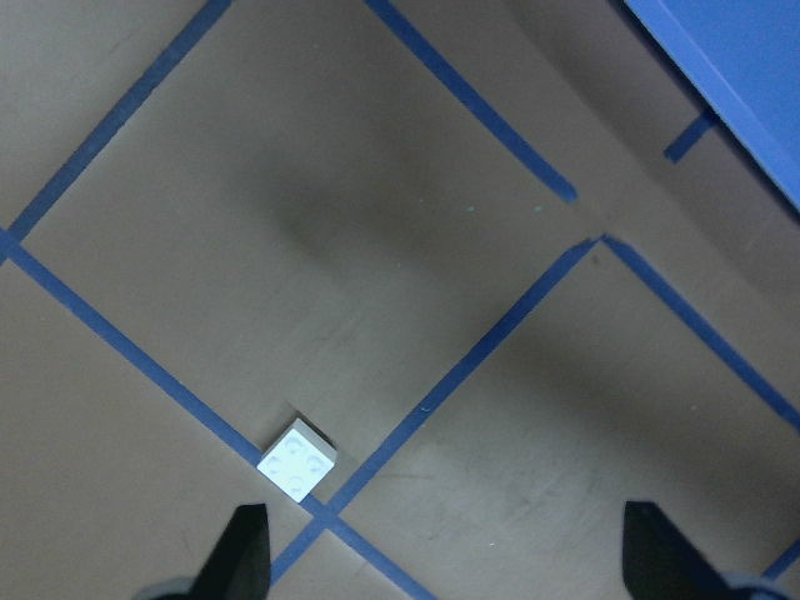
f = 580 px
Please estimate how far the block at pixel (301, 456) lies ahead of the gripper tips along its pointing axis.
That'd be 17.6 centimeters.

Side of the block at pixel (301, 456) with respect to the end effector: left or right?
Hmm, left.

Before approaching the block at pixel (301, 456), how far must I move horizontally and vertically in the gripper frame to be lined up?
It's 7.2 centimeters to the left and 5.2 centimeters down.

